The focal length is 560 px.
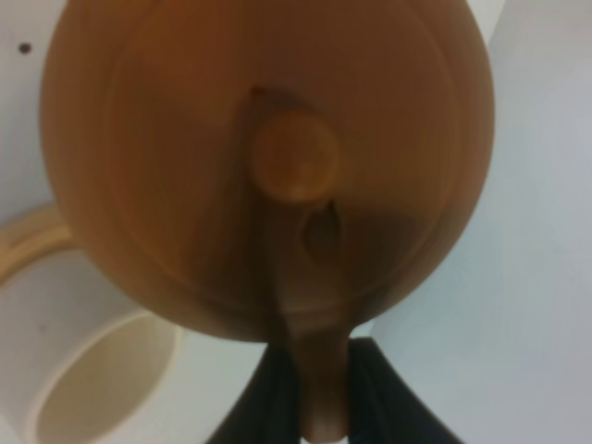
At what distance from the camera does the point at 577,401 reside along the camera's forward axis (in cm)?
51.0

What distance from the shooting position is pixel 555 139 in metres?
0.45

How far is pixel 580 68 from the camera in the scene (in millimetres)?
415

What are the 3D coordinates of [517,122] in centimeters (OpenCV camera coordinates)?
(18.5, -8.5, 46.4)

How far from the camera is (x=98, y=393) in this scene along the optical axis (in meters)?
0.20

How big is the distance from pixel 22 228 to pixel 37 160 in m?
0.02

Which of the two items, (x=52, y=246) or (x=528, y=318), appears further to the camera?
(x=528, y=318)

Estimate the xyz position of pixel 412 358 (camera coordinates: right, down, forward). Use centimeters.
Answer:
(12.7, 14.3, 60.3)

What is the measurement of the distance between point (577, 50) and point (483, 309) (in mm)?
244

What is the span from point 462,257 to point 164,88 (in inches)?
17.87

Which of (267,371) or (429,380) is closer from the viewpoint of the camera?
(267,371)

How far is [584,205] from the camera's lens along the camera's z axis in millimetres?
451

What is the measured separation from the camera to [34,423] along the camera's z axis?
16.6 cm

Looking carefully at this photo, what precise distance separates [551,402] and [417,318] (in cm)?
14.3

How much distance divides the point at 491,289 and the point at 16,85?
1.505ft

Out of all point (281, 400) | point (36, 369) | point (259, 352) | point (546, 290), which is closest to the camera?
point (281, 400)

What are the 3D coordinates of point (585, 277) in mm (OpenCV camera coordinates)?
(245, 43, 472)

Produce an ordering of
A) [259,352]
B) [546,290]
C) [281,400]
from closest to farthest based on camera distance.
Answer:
[281,400]
[259,352]
[546,290]

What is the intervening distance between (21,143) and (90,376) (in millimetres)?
84

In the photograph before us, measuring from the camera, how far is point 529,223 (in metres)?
0.48

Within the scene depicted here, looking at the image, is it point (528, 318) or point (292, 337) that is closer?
point (292, 337)

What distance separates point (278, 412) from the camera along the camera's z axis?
0.286 ft

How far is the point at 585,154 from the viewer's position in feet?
1.43
